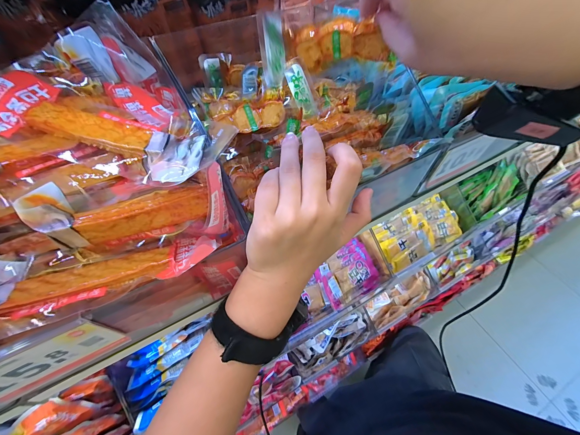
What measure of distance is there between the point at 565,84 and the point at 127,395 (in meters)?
0.51

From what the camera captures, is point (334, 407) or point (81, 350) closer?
point (81, 350)

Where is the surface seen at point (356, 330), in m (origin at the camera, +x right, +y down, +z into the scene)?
(0.165, 0.282, 0.613)

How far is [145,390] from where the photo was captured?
1.082 feet

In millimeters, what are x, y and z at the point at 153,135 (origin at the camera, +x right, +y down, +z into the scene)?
(-97, -58, 175)

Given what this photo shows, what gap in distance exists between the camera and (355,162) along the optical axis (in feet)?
0.55

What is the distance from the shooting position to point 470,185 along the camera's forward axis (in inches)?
21.46

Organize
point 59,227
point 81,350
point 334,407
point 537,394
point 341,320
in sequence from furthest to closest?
1. point 537,394
2. point 341,320
3. point 334,407
4. point 81,350
5. point 59,227

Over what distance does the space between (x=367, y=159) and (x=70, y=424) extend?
1.457ft

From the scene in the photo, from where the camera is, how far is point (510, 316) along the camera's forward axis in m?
1.57

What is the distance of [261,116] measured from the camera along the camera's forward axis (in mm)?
265

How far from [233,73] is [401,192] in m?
0.27

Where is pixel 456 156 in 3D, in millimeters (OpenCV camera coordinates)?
(190, -69, 280)

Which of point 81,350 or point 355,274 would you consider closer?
point 81,350

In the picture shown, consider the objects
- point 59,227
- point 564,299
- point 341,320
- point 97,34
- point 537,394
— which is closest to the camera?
point 59,227

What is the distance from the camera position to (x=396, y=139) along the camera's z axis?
0.27 m

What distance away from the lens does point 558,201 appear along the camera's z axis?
819mm

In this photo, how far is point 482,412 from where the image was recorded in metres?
0.24

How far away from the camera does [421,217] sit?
48.6 cm

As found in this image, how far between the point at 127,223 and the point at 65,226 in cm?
3.3

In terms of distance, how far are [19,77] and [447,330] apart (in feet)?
5.60

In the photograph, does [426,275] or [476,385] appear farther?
[476,385]

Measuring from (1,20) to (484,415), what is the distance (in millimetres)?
675
